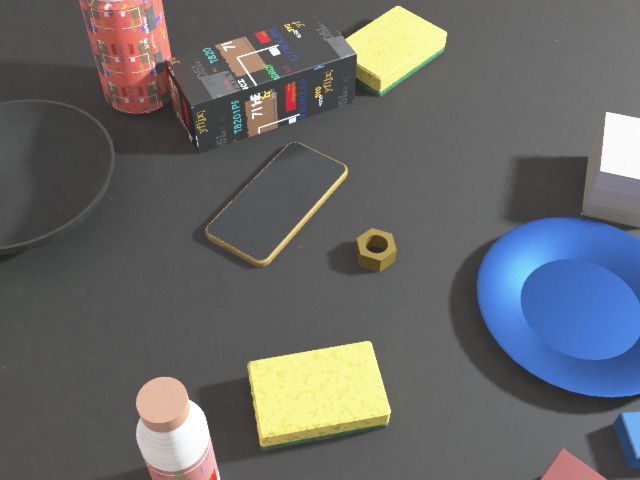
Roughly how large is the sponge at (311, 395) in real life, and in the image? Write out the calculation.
Physical size ≈ 9.8 cm
Endpoints: (254, 406), (382, 383)
Size in pixels = √((382 − 254)² + (406 − 383)²) = 130 px
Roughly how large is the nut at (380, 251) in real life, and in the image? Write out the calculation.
Physical size ≈ 3.6 cm
Endpoints: (356, 244), (395, 255)
Size in pixels = √((395 − 356)² + (255 − 244)²) = 41 px
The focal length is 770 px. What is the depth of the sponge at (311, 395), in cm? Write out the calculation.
Distance = focal length × physical size / size in pixels = 770 × 9.8 / 130 = 58.0 cm
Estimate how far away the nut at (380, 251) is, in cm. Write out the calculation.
Distance = focal length × physical size / size in pixels = 770 × 3.6 / 41 = 67.6 cm
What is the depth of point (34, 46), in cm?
87.0
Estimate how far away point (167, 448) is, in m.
0.465
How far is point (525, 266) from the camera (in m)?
0.676
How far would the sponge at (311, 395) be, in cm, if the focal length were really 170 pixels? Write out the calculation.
Distance = focal length × physical size / size in pixels = 170 × 9.8 / 130 = 12.8 cm
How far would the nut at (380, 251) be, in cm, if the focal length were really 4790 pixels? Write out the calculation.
Distance = focal length × physical size / size in pixels = 4790 × 3.6 / 41 = 420.6 cm
